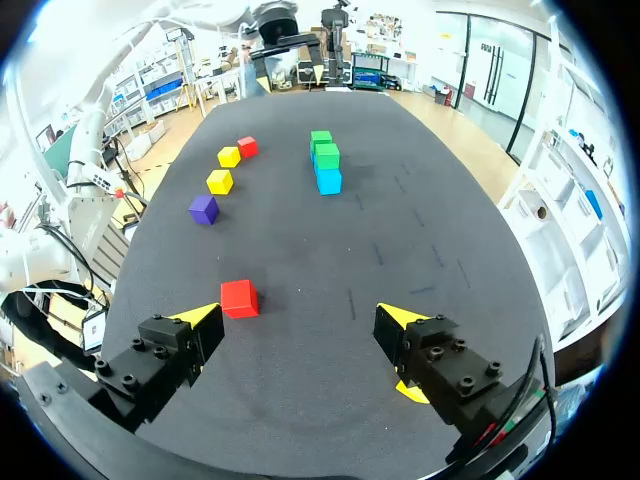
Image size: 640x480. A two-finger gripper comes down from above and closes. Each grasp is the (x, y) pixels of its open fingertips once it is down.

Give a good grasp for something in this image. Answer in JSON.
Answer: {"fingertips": [[197, 233], [216, 197]]}

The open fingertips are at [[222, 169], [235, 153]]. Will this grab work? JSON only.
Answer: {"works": true}

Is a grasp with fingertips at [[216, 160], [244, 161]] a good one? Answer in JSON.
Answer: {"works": true}

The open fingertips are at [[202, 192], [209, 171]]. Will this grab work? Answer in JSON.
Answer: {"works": false, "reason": "misses"}

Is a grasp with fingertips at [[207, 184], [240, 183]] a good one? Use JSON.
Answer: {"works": true}

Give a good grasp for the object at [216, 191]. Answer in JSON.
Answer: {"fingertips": [[204, 187], [239, 186]]}

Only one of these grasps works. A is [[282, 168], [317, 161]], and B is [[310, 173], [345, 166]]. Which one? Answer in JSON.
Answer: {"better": "B", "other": "finger_hits_object"}

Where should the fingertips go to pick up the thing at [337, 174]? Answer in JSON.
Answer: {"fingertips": [[309, 170], [344, 168]]}

